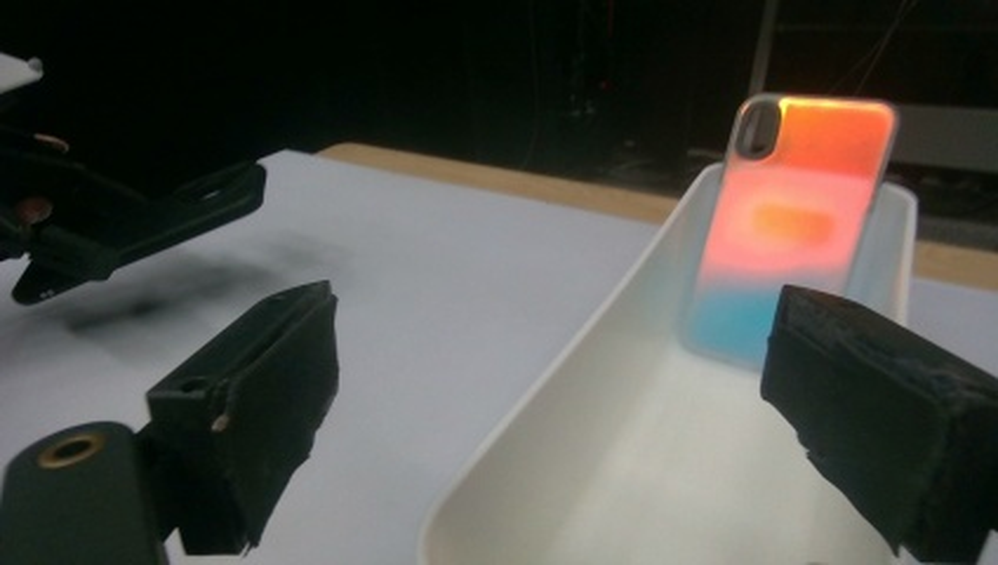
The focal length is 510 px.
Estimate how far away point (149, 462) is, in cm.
6.1
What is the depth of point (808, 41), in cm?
145.9
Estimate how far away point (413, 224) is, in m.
0.470
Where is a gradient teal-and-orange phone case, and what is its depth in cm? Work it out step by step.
Pixel: (808, 147)
Endpoints: (749, 366), (822, 98)
Size in the image = √((822 - 749)² + (366 - 98)²) = 278 px
Actual size ≈ 14.6 cm
Distance from the camera = focal length · actual size / size in the image = 510 · 14.6 / 278 = 26.8 cm
